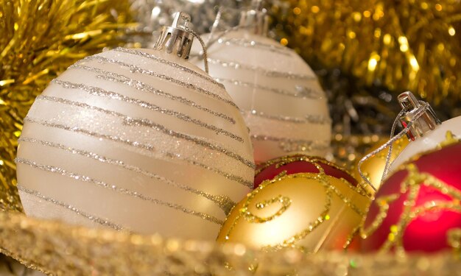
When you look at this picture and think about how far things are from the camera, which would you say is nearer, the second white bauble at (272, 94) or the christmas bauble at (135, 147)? the christmas bauble
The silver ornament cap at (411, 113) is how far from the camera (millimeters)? 329 mm
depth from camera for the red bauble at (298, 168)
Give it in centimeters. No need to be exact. 35 cm
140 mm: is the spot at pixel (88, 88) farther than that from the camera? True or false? true
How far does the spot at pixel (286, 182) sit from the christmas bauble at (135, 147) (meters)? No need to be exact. 0.05 m
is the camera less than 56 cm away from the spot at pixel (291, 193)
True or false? true
